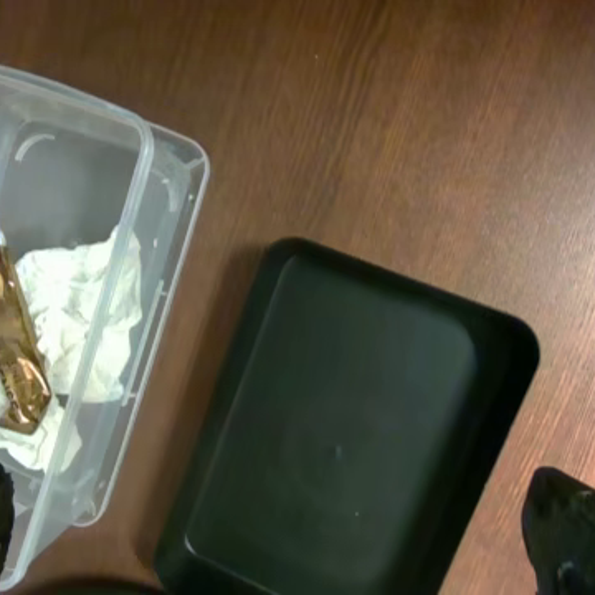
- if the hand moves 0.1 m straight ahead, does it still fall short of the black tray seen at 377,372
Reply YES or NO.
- YES
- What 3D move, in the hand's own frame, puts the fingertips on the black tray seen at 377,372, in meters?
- right by 0.079 m, down by 0.138 m and forward by 0.255 m
